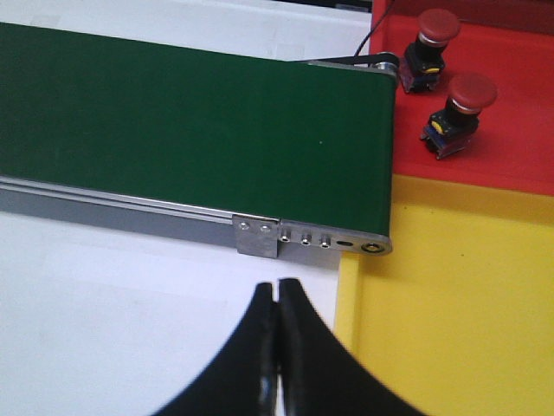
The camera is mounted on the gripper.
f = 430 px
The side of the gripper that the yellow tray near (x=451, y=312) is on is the right.
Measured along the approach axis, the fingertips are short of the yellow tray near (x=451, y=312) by nineteen centimetres.
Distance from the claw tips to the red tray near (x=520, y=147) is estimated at thirty-nine centimetres.
